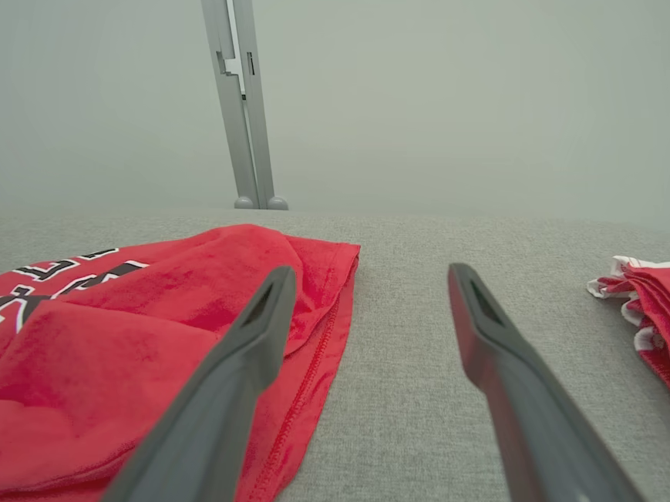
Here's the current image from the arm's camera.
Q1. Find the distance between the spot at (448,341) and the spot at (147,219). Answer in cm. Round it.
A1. Around 34 cm.

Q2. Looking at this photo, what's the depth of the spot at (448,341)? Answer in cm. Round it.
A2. The camera is 25 cm from the spot at (448,341).

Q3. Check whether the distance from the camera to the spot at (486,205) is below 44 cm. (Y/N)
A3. N

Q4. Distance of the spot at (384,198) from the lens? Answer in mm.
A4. I'd say 748 mm.

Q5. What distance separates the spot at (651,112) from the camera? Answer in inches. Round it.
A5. It's about 24 in away.

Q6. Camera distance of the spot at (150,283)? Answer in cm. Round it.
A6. I'd estimate 23 cm.

